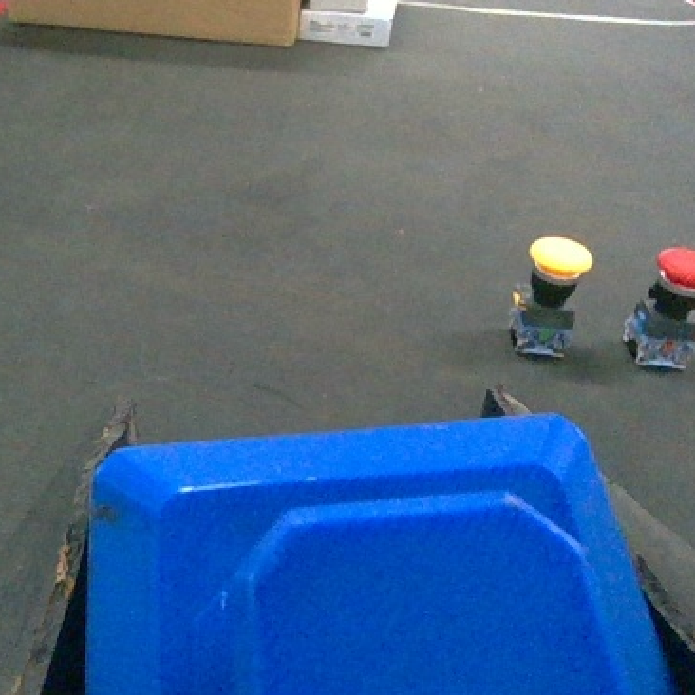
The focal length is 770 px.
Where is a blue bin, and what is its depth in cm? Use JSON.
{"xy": [443, 561], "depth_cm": 6.2}
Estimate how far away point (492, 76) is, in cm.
107.8
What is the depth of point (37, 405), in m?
0.482
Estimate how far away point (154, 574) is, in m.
0.061
